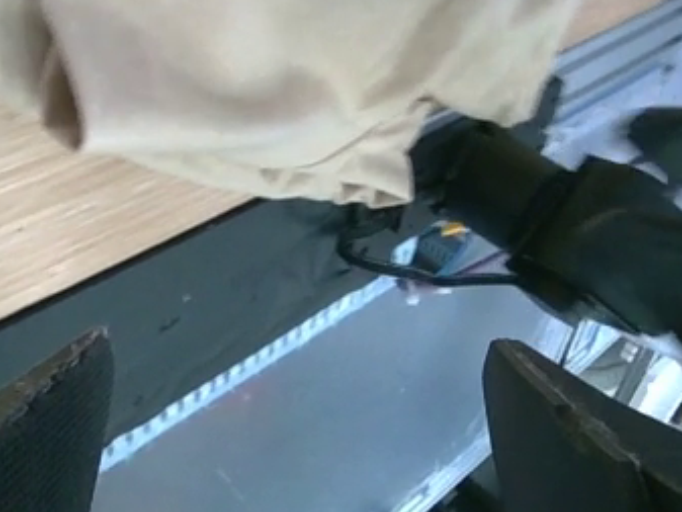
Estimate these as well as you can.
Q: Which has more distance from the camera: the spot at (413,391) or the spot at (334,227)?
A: the spot at (413,391)
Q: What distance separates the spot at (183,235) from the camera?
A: 36.4 cm
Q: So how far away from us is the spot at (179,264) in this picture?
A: 36.8 cm
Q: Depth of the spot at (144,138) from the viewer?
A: 24.9 cm
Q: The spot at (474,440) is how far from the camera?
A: 88.9 cm
